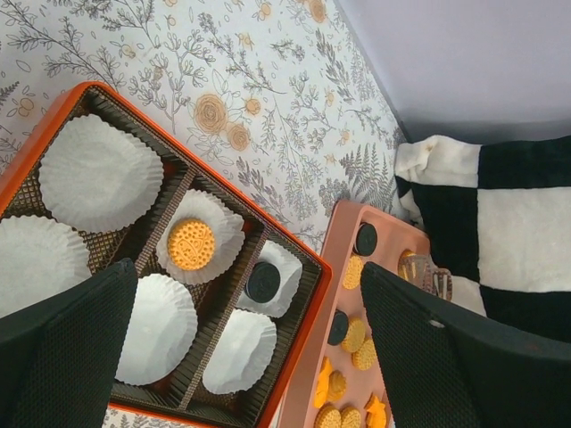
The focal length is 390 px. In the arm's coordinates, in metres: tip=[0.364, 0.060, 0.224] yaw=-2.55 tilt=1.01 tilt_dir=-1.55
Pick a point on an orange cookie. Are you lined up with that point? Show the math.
Orange cookie: pixel (191, 236)
Where the gripper would land if it went straight down: (87, 226)
Offset right in the picture ≈ 0.095 m
Offset up in the picture ≈ -0.015 m
Picture right, in the arm's axes = (cos(yaw), sin(yaw)) = (cos(-2.55), sin(-2.55)) = (-0.830, -0.558)
Picture up, in the arm's axes = (-sin(yaw), cos(yaw)) = (0.558, -0.830)
Move = offset right × picture right + offset up × picture up = 0.095 × (-0.830, -0.558) + (-0.015) × (0.558, -0.830) = (-0.087, -0.041) m
Target = tip + move = (0.364, 0.060) + (-0.087, -0.041) = (0.277, 0.019) m
Distance to move = √((-0.087)² + (-0.041)²) = 0.096 m
Lined up (within 0.02 m)? 0.096 ≥ 0.02, so no
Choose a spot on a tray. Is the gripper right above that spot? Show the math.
Tray: pixel (173, 399)
Where the gripper would land if it went straight down: (87, 226)
Offset right in the picture ≈ 0.065 m
Offset up in the picture ≈ -0.158 m
Picture right, in the arm's axes = (cos(yaw), sin(yaw)) = (cos(-2.55), sin(-2.55)) = (-0.830, -0.558)
Picture up, in the arm's axes = (-sin(yaw), cos(yaw)) = (0.558, -0.830)
Move = offset right × picture right + offset up × picture up = 0.065 × (-0.830, -0.558) + (-0.158) × (0.558, -0.830) = (-0.142, 0.095) m
Target = tip + move = (0.364, 0.060) + (-0.142, 0.095) = (0.222, 0.155) m
Distance to move = √((-0.142)² + 0.095²) = 0.171 m
Lined up (within 0.02 m)? 0.171 ≥ 0.02, so no
